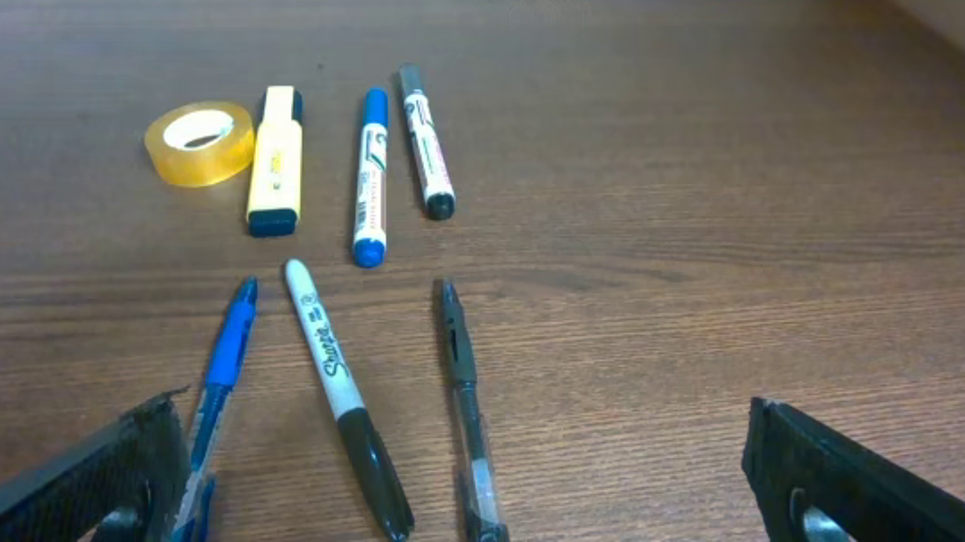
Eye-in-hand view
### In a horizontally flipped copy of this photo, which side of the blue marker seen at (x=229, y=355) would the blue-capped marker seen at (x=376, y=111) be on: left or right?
Left

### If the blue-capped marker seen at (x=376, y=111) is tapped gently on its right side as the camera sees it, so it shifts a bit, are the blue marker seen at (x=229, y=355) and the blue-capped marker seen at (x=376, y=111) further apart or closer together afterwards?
Closer together

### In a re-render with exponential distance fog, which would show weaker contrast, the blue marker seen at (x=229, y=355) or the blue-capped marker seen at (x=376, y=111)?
The blue-capped marker

